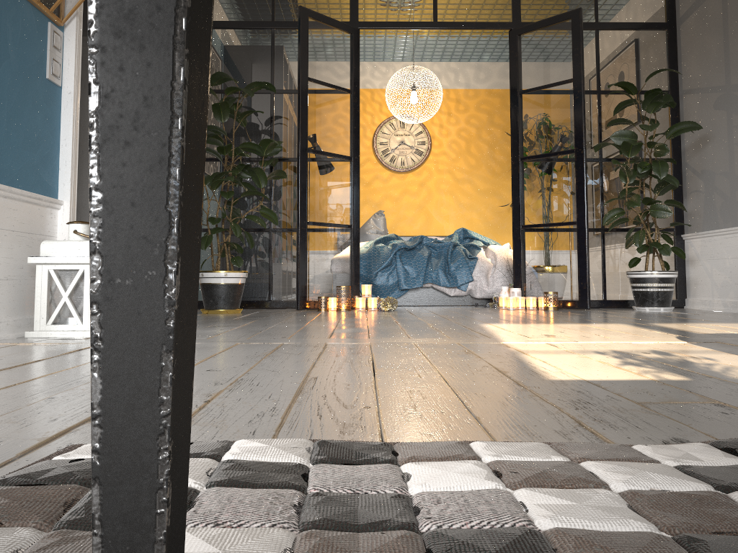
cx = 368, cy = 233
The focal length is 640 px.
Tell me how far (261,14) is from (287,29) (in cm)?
24

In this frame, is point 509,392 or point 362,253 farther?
point 362,253

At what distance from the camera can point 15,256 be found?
2.58 metres

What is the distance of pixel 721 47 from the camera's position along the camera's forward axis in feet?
15.4

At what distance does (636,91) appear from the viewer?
4.78 m

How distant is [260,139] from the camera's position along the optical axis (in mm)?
5236

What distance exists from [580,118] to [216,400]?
4275 mm

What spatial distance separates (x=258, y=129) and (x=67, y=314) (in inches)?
115

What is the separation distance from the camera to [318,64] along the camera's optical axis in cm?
496

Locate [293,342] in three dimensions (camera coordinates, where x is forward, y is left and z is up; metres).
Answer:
(2.33, 0.28, -0.40)

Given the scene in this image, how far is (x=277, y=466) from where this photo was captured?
27.2 inches

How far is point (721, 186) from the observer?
467 cm

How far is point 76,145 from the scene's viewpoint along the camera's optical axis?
3068mm

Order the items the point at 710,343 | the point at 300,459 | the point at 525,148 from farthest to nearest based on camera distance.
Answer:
the point at 525,148 > the point at 710,343 > the point at 300,459

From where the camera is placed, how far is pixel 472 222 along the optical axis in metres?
7.88

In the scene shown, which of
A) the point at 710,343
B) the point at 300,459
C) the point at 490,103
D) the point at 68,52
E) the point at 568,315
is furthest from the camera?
the point at 490,103

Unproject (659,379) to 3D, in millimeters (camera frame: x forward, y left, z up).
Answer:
(1464, -666, -336)

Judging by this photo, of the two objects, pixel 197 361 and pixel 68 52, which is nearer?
pixel 197 361

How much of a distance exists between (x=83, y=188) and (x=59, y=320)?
10.3 ft

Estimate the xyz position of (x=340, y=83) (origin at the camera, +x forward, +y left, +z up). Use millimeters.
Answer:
(5123, 229, 1199)

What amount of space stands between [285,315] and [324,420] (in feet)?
10.7

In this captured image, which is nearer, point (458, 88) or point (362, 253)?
point (362, 253)

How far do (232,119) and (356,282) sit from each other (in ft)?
5.53
